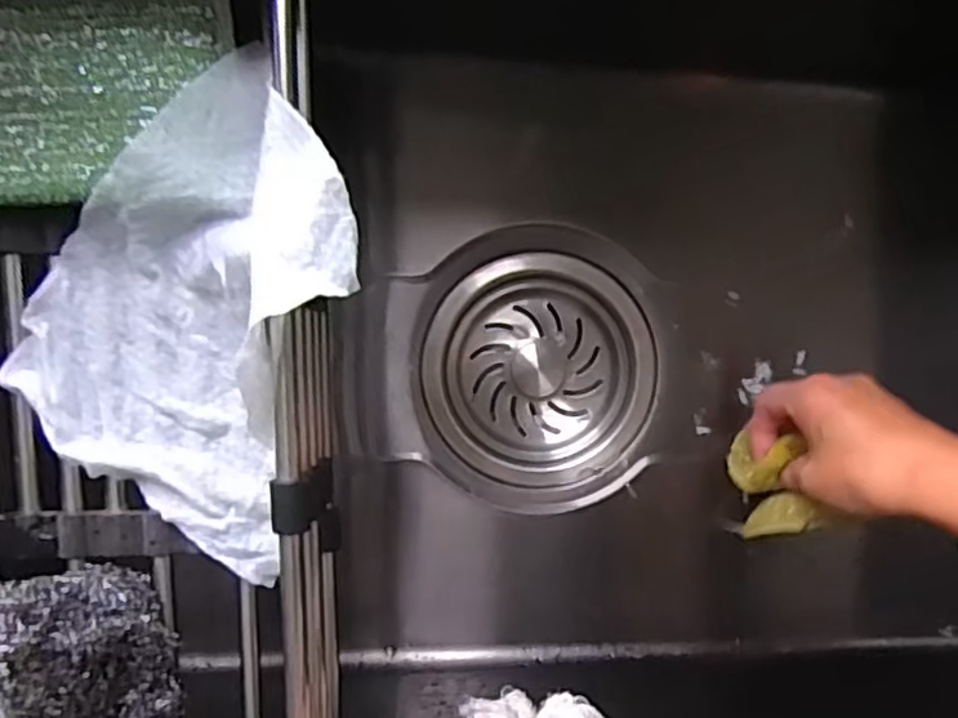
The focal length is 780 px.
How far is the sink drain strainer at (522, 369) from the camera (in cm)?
48.4
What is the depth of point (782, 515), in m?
0.45
